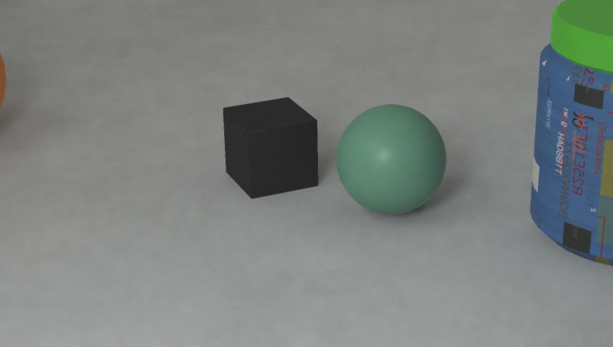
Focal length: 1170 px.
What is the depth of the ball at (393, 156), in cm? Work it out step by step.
Physical span ≈ 4.8 cm
Opposite edges: (352, 198), (429, 120)
Apparent span = √((429 - 352)² + (198 - 120)²) = 110 px
Distance from the camera = focal length × physical span / apparent span = 1170 × 4.8 / 110 = 51.1 cm
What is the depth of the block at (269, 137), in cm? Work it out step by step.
Physical span ≈ 4.6 cm
Opposite edges: (264, 101), (279, 193)
Apparent span = √((279 - 264)² + (193 - 101)²) = 93 px
Distance from the camera = focal length × physical span / apparent span = 1170 × 4.6 / 93 = 57.9 cm
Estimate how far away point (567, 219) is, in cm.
47.8
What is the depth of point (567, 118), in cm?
46.3
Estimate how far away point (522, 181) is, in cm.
55.7
